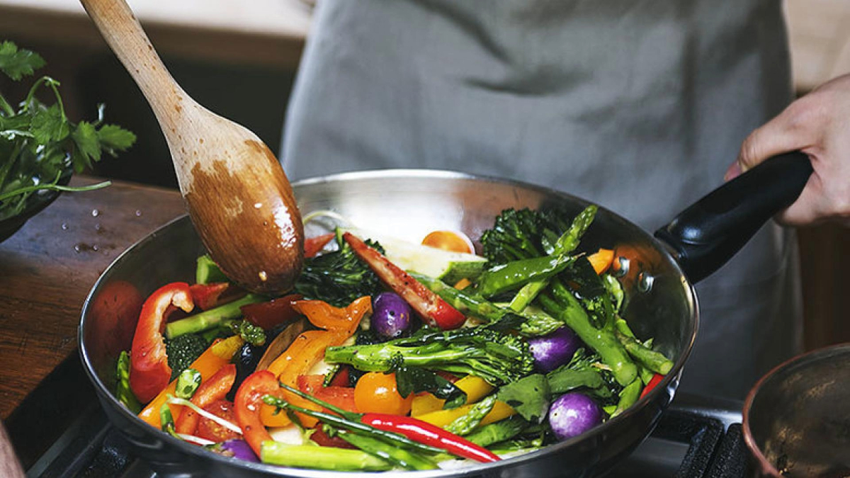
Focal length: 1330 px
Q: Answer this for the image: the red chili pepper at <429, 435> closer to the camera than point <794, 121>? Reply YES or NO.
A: YES
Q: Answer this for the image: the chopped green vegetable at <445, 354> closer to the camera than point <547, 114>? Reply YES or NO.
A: YES
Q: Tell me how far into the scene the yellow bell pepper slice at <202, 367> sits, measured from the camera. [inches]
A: about 24.2 inches
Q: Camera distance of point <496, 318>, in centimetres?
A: about 63.9 centimetres
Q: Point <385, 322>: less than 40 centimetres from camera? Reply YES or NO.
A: NO
